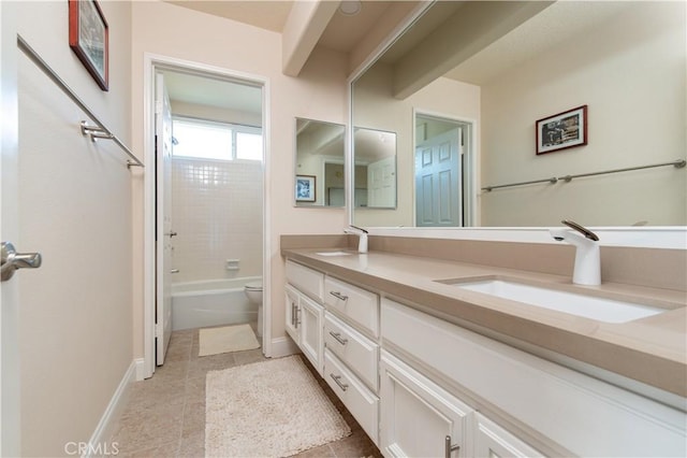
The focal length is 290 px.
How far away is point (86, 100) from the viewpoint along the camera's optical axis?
3.75 ft

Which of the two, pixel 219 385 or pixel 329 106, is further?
pixel 329 106

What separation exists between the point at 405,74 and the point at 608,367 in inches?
75.4

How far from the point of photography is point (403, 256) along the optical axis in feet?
5.43

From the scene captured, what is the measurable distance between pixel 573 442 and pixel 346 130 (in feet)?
7.45

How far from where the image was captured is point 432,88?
5.41 feet

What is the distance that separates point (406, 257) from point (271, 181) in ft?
3.85

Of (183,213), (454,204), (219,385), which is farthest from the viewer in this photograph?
(183,213)

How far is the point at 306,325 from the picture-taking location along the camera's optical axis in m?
1.75

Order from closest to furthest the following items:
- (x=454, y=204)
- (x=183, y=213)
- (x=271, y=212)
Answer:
(x=454, y=204), (x=271, y=212), (x=183, y=213)

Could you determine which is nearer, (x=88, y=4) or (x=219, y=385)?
(x=88, y=4)

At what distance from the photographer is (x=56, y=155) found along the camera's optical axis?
3.05ft

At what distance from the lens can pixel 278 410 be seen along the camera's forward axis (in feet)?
5.01

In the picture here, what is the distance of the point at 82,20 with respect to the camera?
42.6 inches

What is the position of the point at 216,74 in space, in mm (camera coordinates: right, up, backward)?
(-882, 1068, -2033)

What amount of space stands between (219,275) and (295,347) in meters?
1.80

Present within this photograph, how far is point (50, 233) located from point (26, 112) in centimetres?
35

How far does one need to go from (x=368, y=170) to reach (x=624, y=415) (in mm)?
2013

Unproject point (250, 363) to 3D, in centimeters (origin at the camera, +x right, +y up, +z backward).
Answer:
(-65, -95, -206)

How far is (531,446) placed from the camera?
1.79ft

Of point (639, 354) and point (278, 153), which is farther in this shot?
point (278, 153)

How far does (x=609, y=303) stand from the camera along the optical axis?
2.41 feet

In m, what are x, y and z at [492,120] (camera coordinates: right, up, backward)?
(0.65, 0.47, -1.29)
